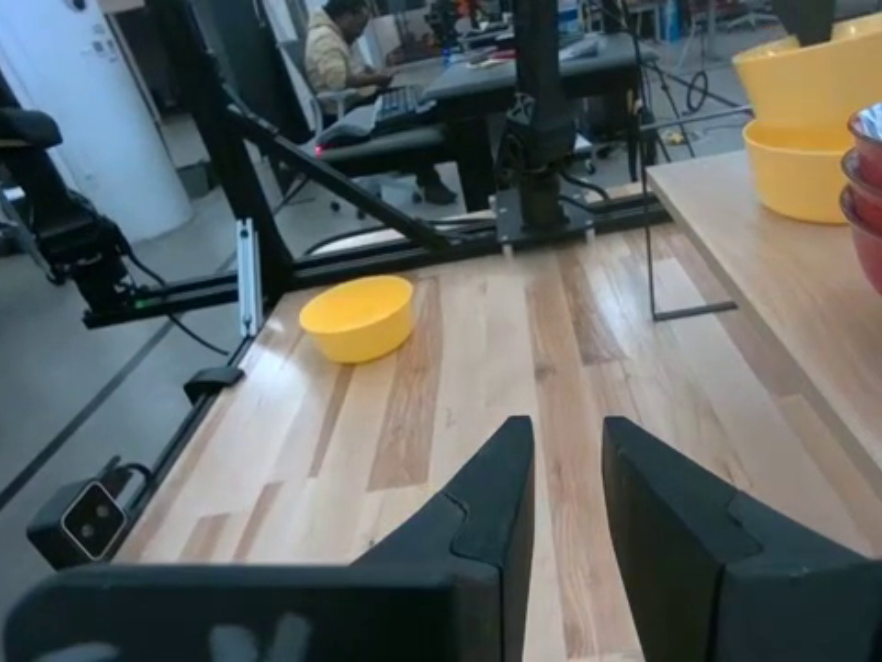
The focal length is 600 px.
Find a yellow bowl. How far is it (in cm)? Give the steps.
Location: (357, 319)
Endpoints: (310, 333), (410, 308)
Span in pixels = √((410 - 310)² + (333 - 308)²) = 103 px
Real span ≈ 10.0 cm
Depth = focal length × real span / span in pixels = 600 × 10.0 / 103 = 58.3 cm
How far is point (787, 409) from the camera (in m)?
0.44
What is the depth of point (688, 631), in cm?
6.8
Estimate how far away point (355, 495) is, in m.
0.44
